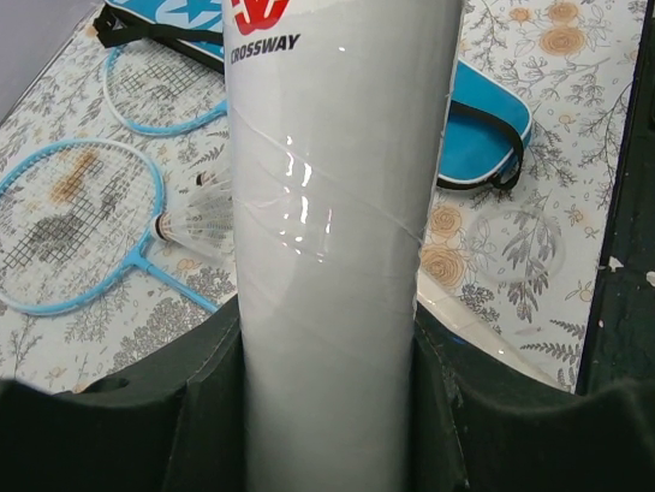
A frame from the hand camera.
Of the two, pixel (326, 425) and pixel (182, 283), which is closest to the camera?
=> Pixel (326, 425).
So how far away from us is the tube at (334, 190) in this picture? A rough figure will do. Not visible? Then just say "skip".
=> 9 cm.
